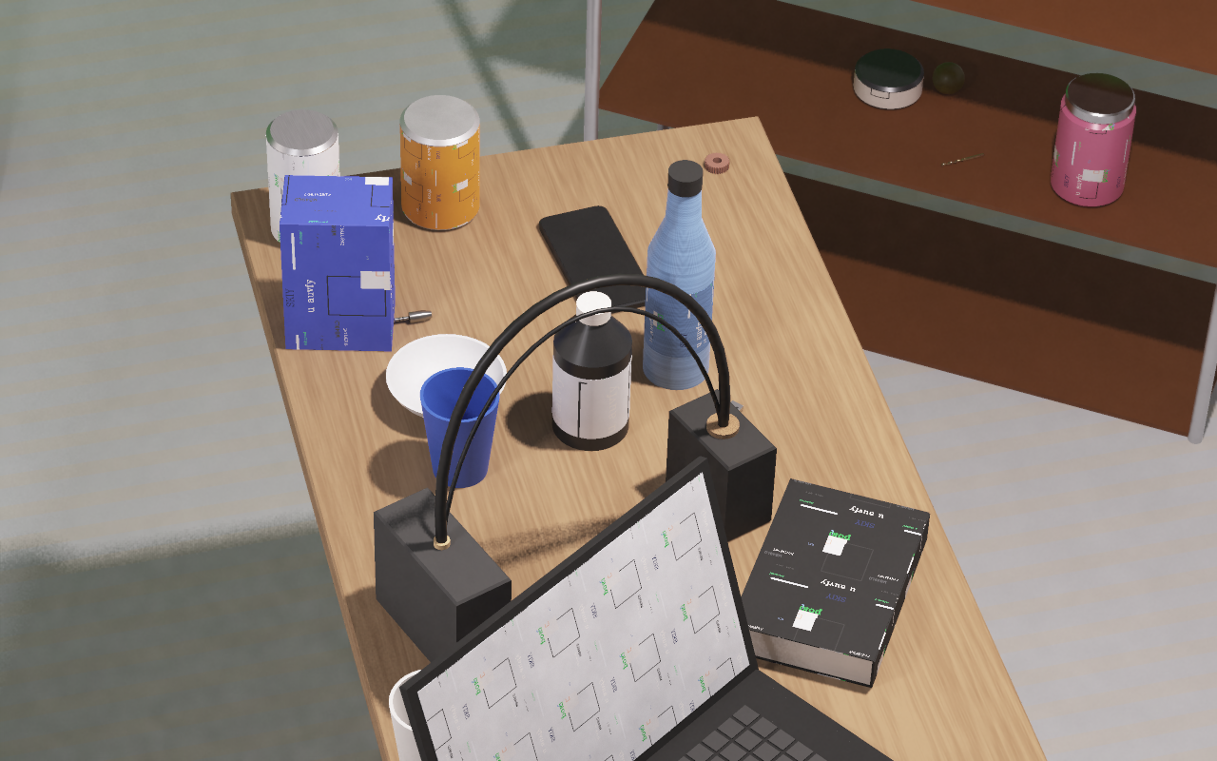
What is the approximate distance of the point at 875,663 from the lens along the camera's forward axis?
2.980 m

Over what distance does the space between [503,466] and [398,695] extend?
36.5 cm

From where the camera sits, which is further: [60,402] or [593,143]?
[60,402]

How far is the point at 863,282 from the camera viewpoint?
15.216 feet

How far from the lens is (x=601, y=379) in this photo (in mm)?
3136

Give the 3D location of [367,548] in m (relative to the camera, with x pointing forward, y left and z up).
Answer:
(3.101, 0.206, -0.144)

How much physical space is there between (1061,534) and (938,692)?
4.461 feet

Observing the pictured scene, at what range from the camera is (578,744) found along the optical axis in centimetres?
285.6

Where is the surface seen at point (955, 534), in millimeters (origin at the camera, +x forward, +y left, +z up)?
(4323, -413, -183)

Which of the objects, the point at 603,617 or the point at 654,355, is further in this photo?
the point at 654,355

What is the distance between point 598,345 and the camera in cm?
312.4

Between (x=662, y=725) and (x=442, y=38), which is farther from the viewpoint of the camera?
(x=442, y=38)

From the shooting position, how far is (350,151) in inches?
189.55

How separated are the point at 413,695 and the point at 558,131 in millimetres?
2219

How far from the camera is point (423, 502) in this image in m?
2.991

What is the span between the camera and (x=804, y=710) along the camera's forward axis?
296.3cm

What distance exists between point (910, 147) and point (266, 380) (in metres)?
0.843

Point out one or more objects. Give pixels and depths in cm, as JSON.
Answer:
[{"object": "plug", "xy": [415, 316], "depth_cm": 330.5}, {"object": "book", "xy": [832, 581], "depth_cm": 304.1}]
